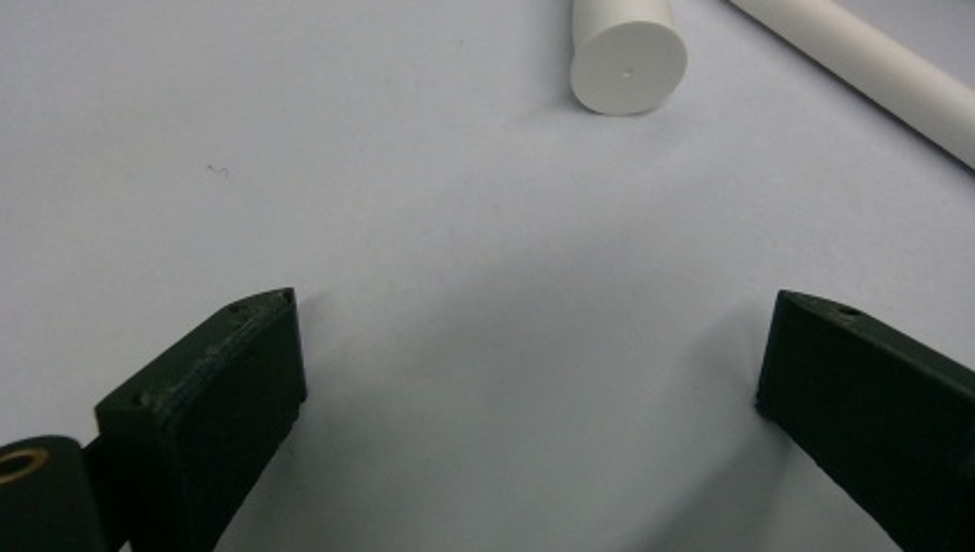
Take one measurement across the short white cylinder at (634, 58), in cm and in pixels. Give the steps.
Actual span ≈ 2.6 cm
Edge pixels: (573, 58), (686, 58)
Span in pixels = 686 - 573 = 113 px
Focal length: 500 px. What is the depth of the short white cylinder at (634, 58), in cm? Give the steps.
Distance from the camera = focal length · actual span / span in pixels = 500 · 2.6 / 113 = 11.5 cm
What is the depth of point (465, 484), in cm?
9.0
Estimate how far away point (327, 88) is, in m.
0.136
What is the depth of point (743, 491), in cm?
8.8
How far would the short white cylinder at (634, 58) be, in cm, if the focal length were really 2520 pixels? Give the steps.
Distance from the camera = focal length · actual span / span in pixels = 2520 · 2.6 / 113 = 58.0 cm
